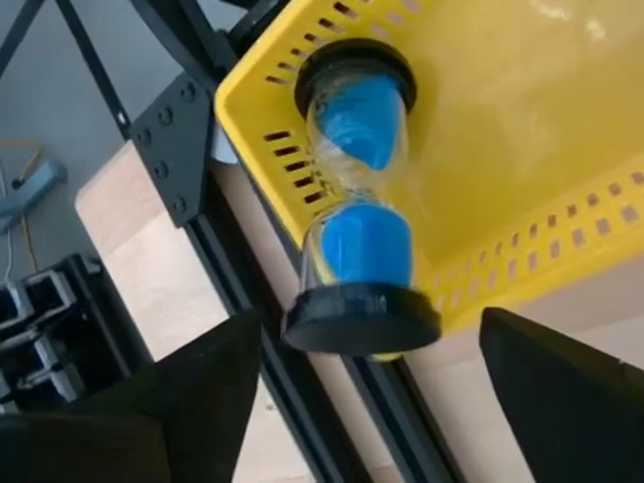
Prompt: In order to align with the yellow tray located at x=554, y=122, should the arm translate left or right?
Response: right

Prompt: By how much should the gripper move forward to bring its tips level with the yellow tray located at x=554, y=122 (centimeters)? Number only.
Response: 6.2

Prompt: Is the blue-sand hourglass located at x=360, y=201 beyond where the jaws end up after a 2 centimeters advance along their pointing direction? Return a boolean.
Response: True

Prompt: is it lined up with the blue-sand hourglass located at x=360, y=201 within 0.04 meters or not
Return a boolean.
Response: True

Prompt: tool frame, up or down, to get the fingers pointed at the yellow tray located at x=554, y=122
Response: up

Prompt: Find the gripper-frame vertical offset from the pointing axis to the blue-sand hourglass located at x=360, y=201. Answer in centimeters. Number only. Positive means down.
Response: -2.1

